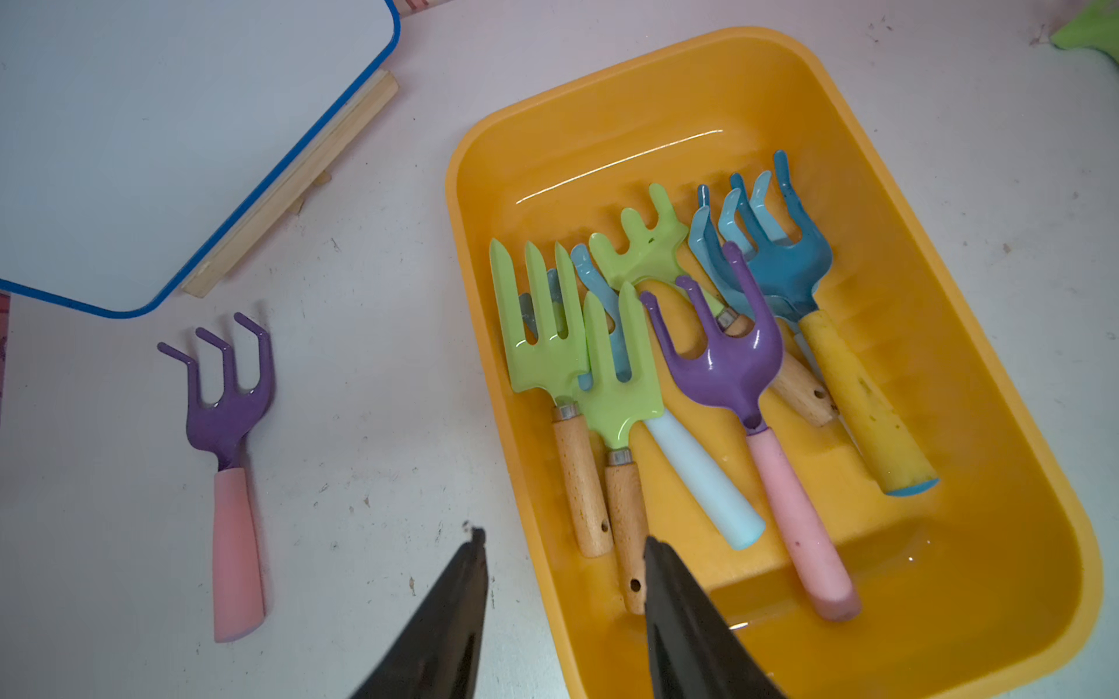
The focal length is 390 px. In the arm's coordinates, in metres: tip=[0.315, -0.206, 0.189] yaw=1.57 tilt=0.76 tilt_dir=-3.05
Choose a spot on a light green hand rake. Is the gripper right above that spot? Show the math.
Light green hand rake: at (650, 260)
Where the gripper would land: (581, 506)
Error right in the picture ≈ 0.053 m
Error up in the picture ≈ 0.156 m
Picture right, in the arm's axes = (cos(yaw), sin(yaw)) = (cos(1.57), sin(1.57)) = (0.001, 1.000)
Picture up, in the arm's axes = (-sin(yaw), cos(yaw)) = (-1.000, 0.001)
Move = error right * picture right + error up * picture up = 0.053 * (0.001, 1.000) + 0.156 * (-1.000, 0.001) = (-0.156, 0.053) m
Target = tip + move = (0.315, -0.206) + (-0.156, 0.053) = (0.159, -0.153) m
Distance to move = sqrt((-0.156)^2 + 0.053^2) = 0.165 m
Lined up (within 0.02 m)? 0.165 >= 0.02, so no
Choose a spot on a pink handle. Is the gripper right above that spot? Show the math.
Pink handle: at (817, 564)
Where the gripper would land: (581, 506)
Error right in the picture ≈ 0.131 m
Error up in the picture ≈ -0.027 m
Picture right, in the arm's axes = (cos(yaw), sin(yaw)) = (cos(1.57), sin(1.57)) = (0.001, 1.000)
Picture up, in the arm's axes = (-sin(yaw), cos(yaw)) = (-1.000, 0.001)
Move = error right * picture right + error up * picture up = 0.131 * (0.001, 1.000) + (-0.027) * (-1.000, 0.001) = (0.027, 0.131) m
Target = tip + move = (0.315, -0.206) + (0.027, 0.131) = (0.342, -0.075) m
Distance to move = sqrt(0.027^2 + 0.131^2) = 0.134 m
Lined up (within 0.02 m)? 0.134 >= 0.02, so no
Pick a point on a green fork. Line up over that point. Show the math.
Green fork: at (545, 365)
Where the gripper would land: (581, 506)
Error right in the picture ≈ -0.021 m
Error up in the picture ≈ 0.080 m
Picture right, in the arm's axes = (cos(yaw), sin(yaw)) = (cos(1.57), sin(1.57)) = (0.001, 1.000)
Picture up, in the arm's axes = (-sin(yaw), cos(yaw)) = (-1.000, 0.001)
Move = error right * picture right + error up * picture up = -0.021 * (0.001, 1.000) + 0.080 * (-1.000, 0.001) = (-0.080, -0.021) m
Target = tip + move = (0.315, -0.206) + (-0.080, -0.021) = (0.235, -0.227) m
Distance to move = sqrt((-0.080)^2 + (-0.021)^2) = 0.083 m
Lined up to begin with (within 0.02 m)? 0.083 >= 0.02, so no
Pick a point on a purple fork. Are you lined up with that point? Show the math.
Purple fork: at (724, 380)
Where the gripper would land: (581, 506)
Error right in the picture ≈ 0.092 m
Error up in the picture ≈ 0.071 m
Picture right, in the arm's axes = (cos(yaw), sin(yaw)) = (cos(1.57), sin(1.57)) = (0.001, 1.000)
Picture up, in the arm's axes = (-sin(yaw), cos(yaw)) = (-1.000, 0.001)
Move = error right * picture right + error up * picture up = 0.092 * (0.001, 1.000) + 0.071 * (-1.000, 0.001) = (-0.071, 0.092) m
Target = tip + move = (0.315, -0.206) + (-0.071, 0.092) = (0.244, -0.114) m
Distance to move = sqrt((-0.071)^2 + 0.092^2) = 0.116 m
Lined up (within 0.02 m)? 0.116 >= 0.02, so no
